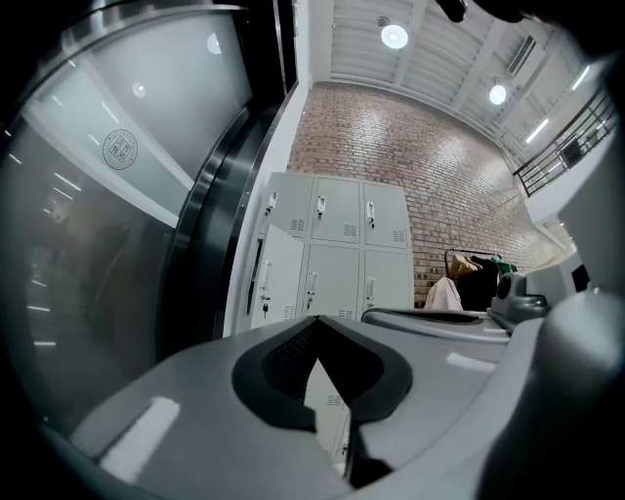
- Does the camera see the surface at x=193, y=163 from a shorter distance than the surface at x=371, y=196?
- yes
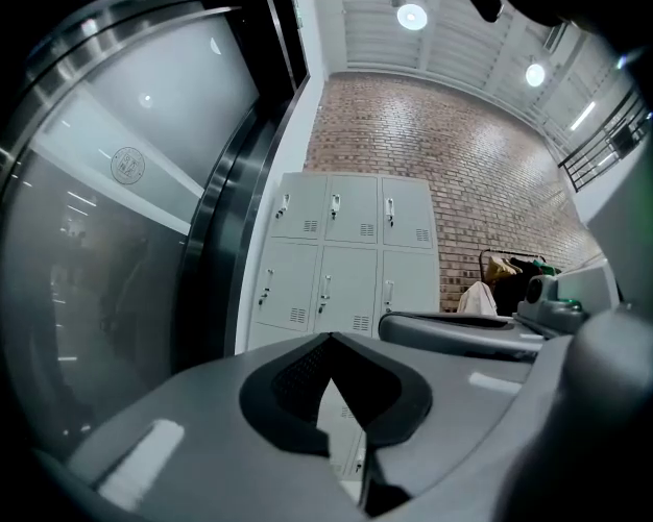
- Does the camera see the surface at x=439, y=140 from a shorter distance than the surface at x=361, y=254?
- no
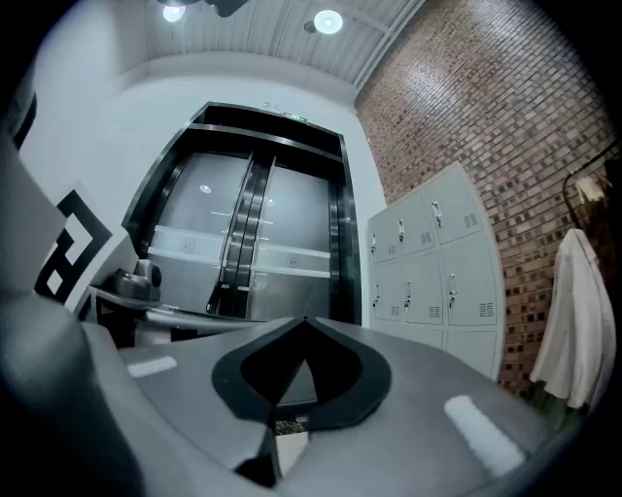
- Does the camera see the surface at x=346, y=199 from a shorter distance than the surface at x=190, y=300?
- no
